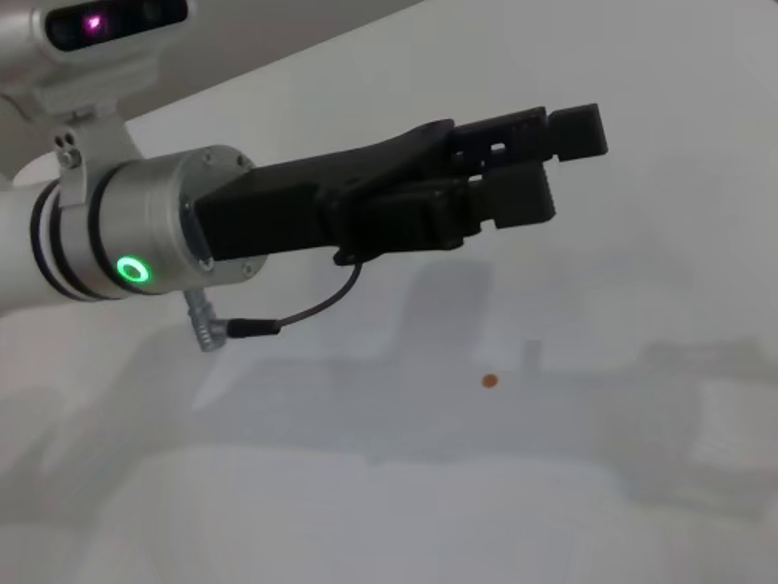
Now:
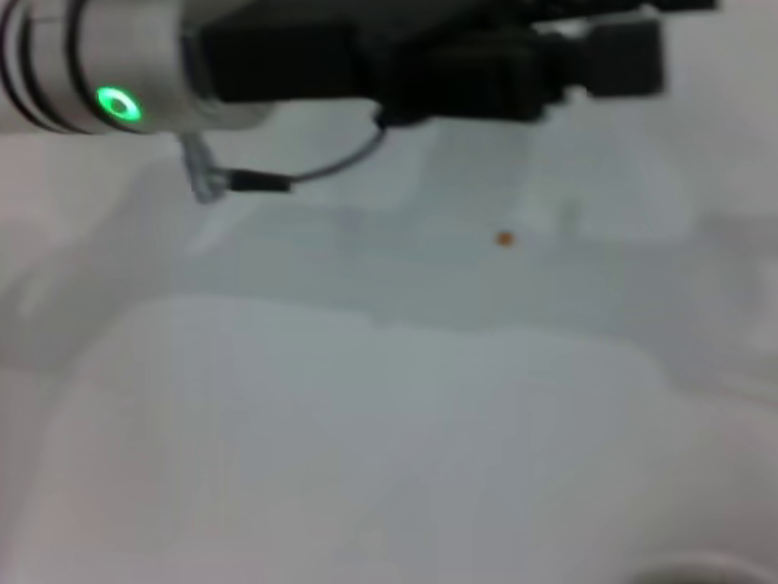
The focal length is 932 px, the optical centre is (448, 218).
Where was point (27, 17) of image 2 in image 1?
[56, 206]
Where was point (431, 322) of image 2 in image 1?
[413, 454]
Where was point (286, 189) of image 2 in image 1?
[276, 332]
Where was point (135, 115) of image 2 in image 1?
[146, 278]
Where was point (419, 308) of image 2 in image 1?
[402, 442]
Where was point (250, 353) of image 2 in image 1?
[251, 493]
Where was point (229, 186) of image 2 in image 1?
[227, 333]
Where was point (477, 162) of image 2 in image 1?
[453, 308]
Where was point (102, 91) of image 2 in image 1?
[120, 261]
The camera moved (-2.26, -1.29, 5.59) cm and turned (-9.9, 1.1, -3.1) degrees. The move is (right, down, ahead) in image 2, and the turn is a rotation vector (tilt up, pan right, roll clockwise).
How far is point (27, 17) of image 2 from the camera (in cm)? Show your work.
Same point in image 1: (56, 206)
Lens distortion: small
Corrected for the turn = (56, 206) rotated by (9.9, -1.1, 3.1) degrees = (33, 20)
Parallax in x = 33 - 27 = 6 px, too small to triangulate
Depth by eye ≈ 29.5 cm
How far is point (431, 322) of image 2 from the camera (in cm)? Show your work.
Same point in image 1: (413, 454)
Lens distortion: small
Corrected for the turn = (413, 454) rotated by (9.9, -1.1, 3.1) degrees = (388, 286)
Parallax in x = 388 - 431 = -43 px
Pixels from centre = 388 - 448 = -60 px
Depth = (focal length · move right - pixels from centre · move ahead) / parallax = (932 · (-2.26) - (-60) · 5.59) / (-43) = (-2106.32 - (-335.4)) / (-43) = -1770.92 / (-43) = 41.2 cm
